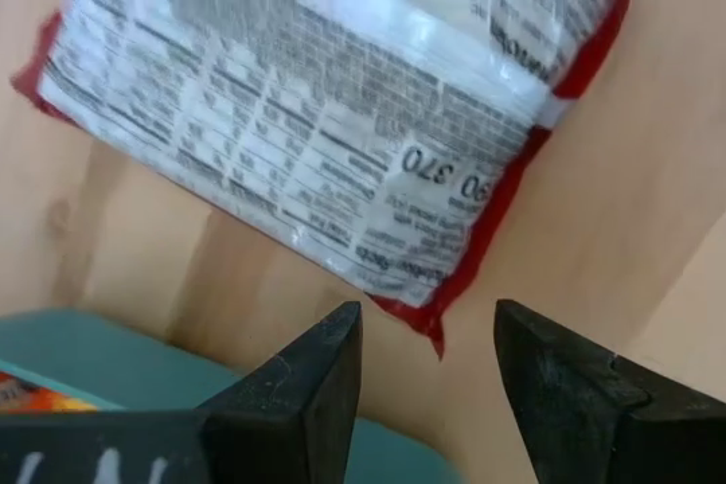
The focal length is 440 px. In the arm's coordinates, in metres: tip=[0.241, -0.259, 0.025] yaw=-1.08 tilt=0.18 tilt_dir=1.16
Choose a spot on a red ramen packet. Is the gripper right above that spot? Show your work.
Red ramen packet: pixel (350, 116)
Where the gripper would land: (429, 305)
Gap right in the image ≈ -0.019 m
Gap up in the image ≈ 0.050 m
Image right, in the arm's axes = (cos(yaw), sin(yaw)) = (cos(-1.08), sin(-1.08)) = (0.471, -0.882)
Image up, in the arm's axes = (-sin(yaw), cos(yaw)) = (0.882, 0.471)
Move = gap right × image right + gap up × image up = -0.019 × (0.471, -0.882) + 0.050 × (0.882, 0.471) = (0.035, 0.040) m
Goal = tip + move = (0.241, -0.259) + (0.035, 0.040) = (0.276, -0.219) m
Distance to move = √(0.035² + 0.040²) = 0.053 m
Lined up (within 0.02 m)? 0.053 ≥ 0.02, so no
